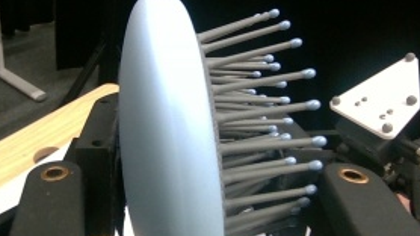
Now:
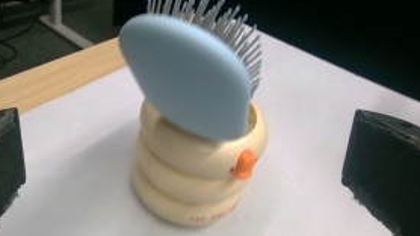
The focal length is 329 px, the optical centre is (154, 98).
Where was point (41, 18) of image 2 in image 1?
out of view
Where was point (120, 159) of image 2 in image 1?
out of view
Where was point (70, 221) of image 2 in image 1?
out of view
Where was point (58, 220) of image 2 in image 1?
out of view
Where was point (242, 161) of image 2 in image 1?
out of view
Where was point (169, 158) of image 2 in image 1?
out of view
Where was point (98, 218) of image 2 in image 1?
out of view
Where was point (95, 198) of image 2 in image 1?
out of view
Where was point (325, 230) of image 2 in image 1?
out of view
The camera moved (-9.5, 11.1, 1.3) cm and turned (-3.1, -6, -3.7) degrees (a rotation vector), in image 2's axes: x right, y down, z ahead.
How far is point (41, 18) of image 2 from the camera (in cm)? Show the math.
In image 1: out of view, so can't triangulate
Estimated depth ≈ 191.6 cm
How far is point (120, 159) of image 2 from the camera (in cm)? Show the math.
In image 1: out of view, so can't triangulate
Estimated depth ≈ 33.5 cm
